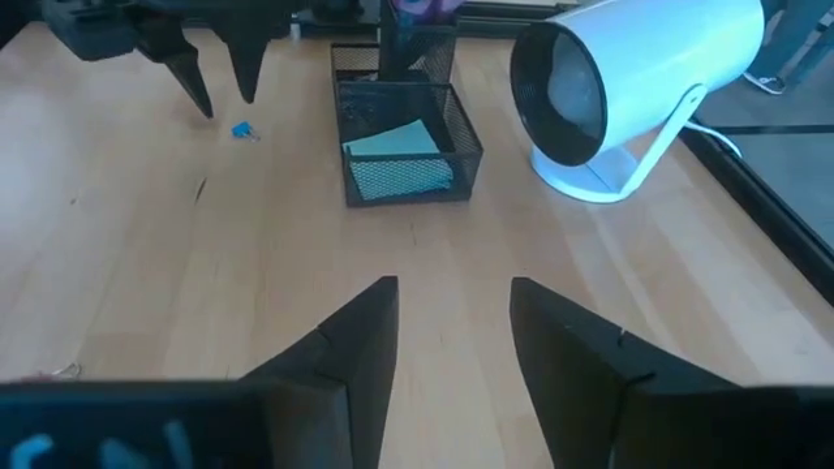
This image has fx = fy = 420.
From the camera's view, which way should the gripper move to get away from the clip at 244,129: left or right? right
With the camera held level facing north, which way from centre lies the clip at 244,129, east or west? west
